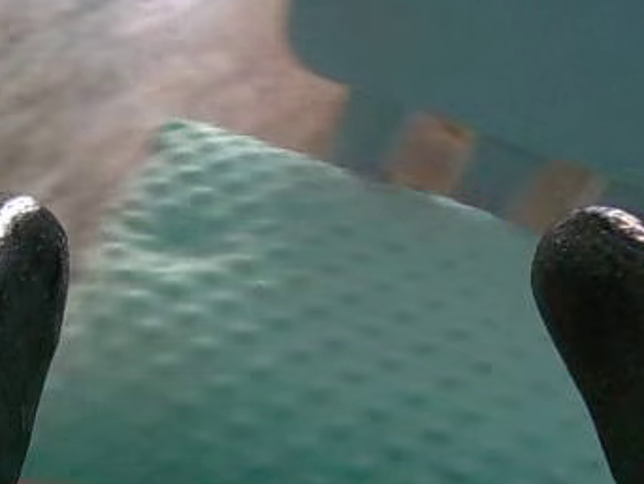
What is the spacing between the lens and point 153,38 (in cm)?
117.3

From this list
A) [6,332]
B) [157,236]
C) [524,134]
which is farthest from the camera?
[524,134]

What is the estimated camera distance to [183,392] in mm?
374

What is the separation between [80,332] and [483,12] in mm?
304

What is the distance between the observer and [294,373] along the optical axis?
1.250 ft

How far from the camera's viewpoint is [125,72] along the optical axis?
3.656ft

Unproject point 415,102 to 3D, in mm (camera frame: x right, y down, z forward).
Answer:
(62, -95, 514)

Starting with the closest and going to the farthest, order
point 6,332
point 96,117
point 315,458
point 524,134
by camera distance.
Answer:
1. point 6,332
2. point 315,458
3. point 524,134
4. point 96,117

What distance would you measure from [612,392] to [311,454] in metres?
0.293

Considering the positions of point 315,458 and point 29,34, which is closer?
point 315,458

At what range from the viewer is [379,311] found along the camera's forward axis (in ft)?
1.346

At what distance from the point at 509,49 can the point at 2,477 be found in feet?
1.488

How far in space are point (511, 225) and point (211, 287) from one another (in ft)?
0.678

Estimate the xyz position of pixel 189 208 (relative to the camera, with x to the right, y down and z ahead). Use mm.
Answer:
(-79, -21, 444)

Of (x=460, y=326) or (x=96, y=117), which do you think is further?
(x=96, y=117)

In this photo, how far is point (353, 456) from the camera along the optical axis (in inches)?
14.58

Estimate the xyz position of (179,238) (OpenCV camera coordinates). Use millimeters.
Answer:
(-81, -3, 429)

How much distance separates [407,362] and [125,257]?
6.43 inches

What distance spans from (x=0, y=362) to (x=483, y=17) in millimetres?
442

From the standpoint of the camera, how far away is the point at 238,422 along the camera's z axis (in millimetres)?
371

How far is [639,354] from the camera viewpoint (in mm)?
86

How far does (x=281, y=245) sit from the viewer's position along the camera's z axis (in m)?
0.428

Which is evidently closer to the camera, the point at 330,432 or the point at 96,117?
the point at 330,432
